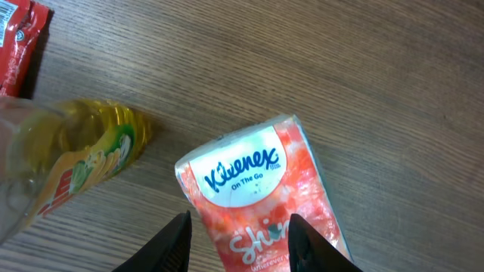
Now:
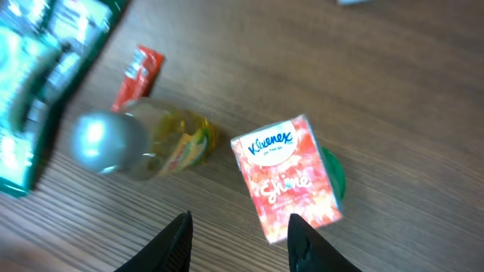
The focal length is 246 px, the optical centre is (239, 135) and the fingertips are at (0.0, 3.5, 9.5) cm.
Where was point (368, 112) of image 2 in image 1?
[345, 85]
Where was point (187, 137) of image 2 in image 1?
[76, 155]
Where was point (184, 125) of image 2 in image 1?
[64, 140]
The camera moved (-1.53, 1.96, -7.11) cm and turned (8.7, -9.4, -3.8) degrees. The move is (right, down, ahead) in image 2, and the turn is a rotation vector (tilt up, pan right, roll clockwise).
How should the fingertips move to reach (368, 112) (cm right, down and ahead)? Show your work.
Same point in image 1: (345, 85)
Lens distortion: small
Without the rotation = (345, 85) rotated by (-8.7, 9.4, 3.8) degrees = (397, 129)
Shift in x = 397 - 368 = 29 px
Pixels from centre = 397 - 239 = 158 px
Depth = (focal length * move right - pixels from centre * move ahead) / shift = (246 * (-1.53) - 158 * (-7.11)) / 29 = (-376.38 - (-1123.38)) / 29 = 747 / 29 = 25.8 cm
Right of the camera = (x - centre x) * depth / focal length = (368 - 239) * 25.8 / 246 = 13.5 cm
Down from the camera = (y - centre y) * depth / focal length = (112 - 135) * 25.8 / 246 = -2.4 cm
From the fingertips = (right, down, depth) - fingertips = (13.5, -2.4, 25.8) - (0.0, 3.5, 9.5) = (13.5, -5.9, 16.3) cm
If I closed now, would that point be between the fingertips? no
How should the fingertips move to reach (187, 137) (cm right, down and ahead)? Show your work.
Same point in image 1: (76, 155)
Lens distortion: small
Without the rotation = (76, 155) rotated by (-8.7, 9.4, 3.8) degrees = (124, 181)
Shift in x = 124 - 187 = -63 px
Pixels from centre = 124 - 239 = -115 px
Depth = (focal length * move right - pixels from centre * move ahead) / shift = (246 * (-1.53) - (-115) * (-7.11)) / (-63) = (-376.38 - 817.65) / (-63) = -1194.03 / (-63) = 19.0 cm
Right of the camera = (x - centre x) * depth / focal length = (187 - 239) * 19.0 / 246 = -4.0 cm
Down from the camera = (y - centre y) * depth / focal length = (137 - 135) * 19.0 / 246 = 0.2 cm
From the fingertips = (right, down, depth) - fingertips = (-4.0, 0.2, 19.0) - (0.0, 3.5, 9.5) = (-4.0, -3.3, 9.5) cm
If I closed now, would that point be between the fingertips? no
